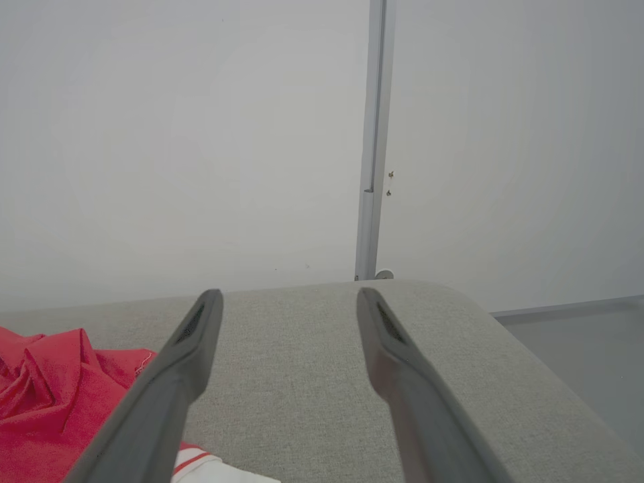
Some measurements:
Which one is more distant from the lens: the surface at <377, 118> or the pale wall at <123, 135>?
[A] the surface at <377, 118> [B] the pale wall at <123, 135>
A
With the surface at <284, 172> as zero, what's the depth of the surface at <610, 259>?
[A] 0.41 meters [B] 0.05 meters [C] 0.21 meters [D] 0.10 meters
A
How much more distant than the surface at <56, 378> is the surface at <3, 185>?
[A] 0.13 meters [B] 0.08 meters [C] 0.23 meters [D] 0.39 meters
C
Tell me how far into the scene the surface at <96, 196> sits, measured from the camera.
[A] 0.53 meters [B] 0.35 meters [C] 0.81 meters [D] 0.23 meters
A
